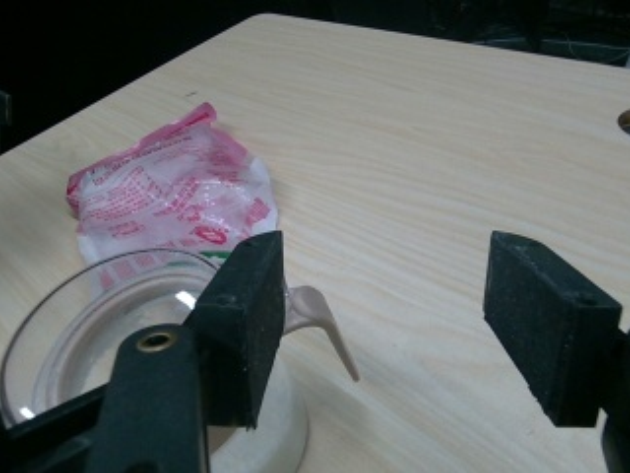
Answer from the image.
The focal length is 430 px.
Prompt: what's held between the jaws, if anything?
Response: Nothing is held between the jaws.

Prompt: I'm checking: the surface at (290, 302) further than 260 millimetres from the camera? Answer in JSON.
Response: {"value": false}

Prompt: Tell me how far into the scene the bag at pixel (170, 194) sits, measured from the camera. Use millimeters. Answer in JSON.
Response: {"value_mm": 321}

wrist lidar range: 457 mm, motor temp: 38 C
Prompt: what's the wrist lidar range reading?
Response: 457 mm

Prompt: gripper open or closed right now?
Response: It's open

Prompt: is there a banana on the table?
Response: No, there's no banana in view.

